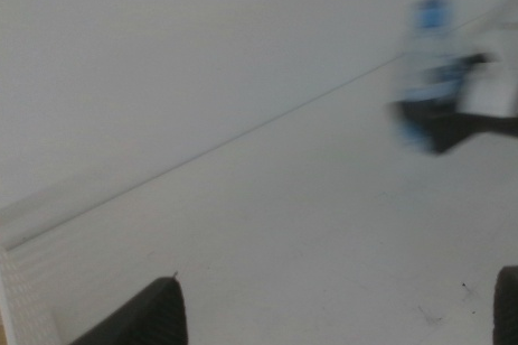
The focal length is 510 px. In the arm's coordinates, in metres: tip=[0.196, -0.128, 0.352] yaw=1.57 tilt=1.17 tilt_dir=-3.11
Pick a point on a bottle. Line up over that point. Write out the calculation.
Bottle: pixel (426, 67)
Spot straight below the gripper: below the picture
Error right in the picture: about 0.082 m
Error up in the picture: about 0.351 m
Picture right, in the arm's axes = (cos(yaw), sin(yaw)) = (cos(1.57), sin(1.57)) = (0.001, 1.000)
Picture up, in the arm's axes = (-sin(yaw), cos(yaw)) = (-1.000, 0.001)
Move = error right * picture right + error up * picture up = 0.082 * (0.001, 1.000) + 0.351 * (-1.000, 0.001) = (-0.351, 0.082) m
Target = tip + move = (0.196, -0.128) + (-0.351, 0.082) = (-0.155, -0.046) m
Length of the move = sqrt((-0.351)^2 + 0.082^2) = 0.360 m
Lined up before the move (within 0.02 m)? 0.360 >= 0.02, so no
